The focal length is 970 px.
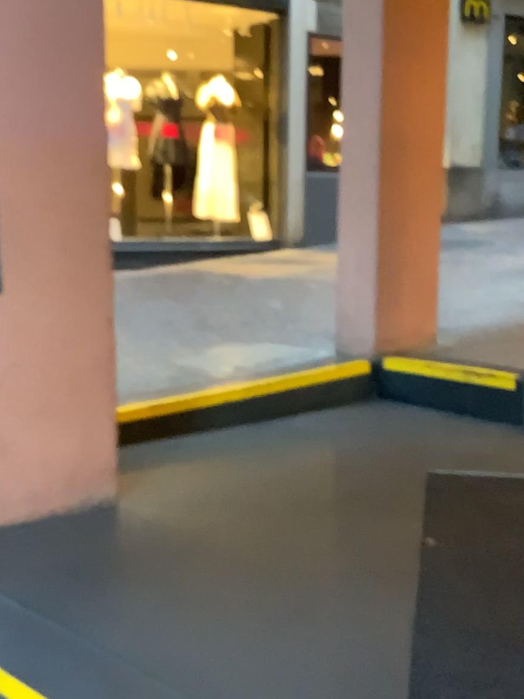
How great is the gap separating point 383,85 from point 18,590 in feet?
11.0

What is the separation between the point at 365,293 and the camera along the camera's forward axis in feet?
16.4

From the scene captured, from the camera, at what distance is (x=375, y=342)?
4.99 metres

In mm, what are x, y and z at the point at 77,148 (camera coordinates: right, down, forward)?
(-549, -597, 2892)

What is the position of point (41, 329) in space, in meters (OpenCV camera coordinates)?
(-0.66, -0.06, 2.89)

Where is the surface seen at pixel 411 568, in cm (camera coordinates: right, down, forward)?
(39, 58, 254)

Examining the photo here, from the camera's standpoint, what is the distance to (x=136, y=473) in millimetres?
3435

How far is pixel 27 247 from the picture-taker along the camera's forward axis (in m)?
2.83

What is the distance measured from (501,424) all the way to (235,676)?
253 cm

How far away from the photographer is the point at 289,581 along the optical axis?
2447 mm

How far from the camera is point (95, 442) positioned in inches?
120

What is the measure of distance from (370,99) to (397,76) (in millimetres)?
174

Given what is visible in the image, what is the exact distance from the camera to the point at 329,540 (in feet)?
8.99

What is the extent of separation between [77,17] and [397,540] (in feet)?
5.80

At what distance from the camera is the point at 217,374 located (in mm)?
4830

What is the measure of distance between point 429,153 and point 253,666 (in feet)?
11.5

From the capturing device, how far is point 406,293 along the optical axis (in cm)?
499
